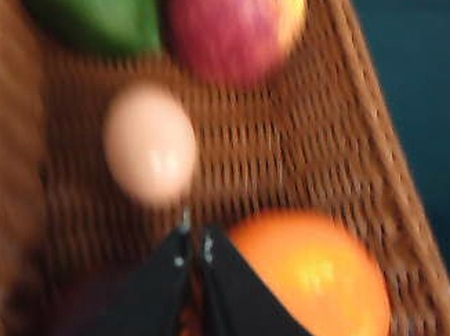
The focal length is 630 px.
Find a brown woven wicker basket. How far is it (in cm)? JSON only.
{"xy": [308, 139], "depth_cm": 32.6}
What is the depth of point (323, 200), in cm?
31.2
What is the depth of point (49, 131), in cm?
30.5
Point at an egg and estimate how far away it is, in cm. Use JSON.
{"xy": [151, 150], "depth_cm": 27.3}
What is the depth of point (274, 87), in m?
0.352
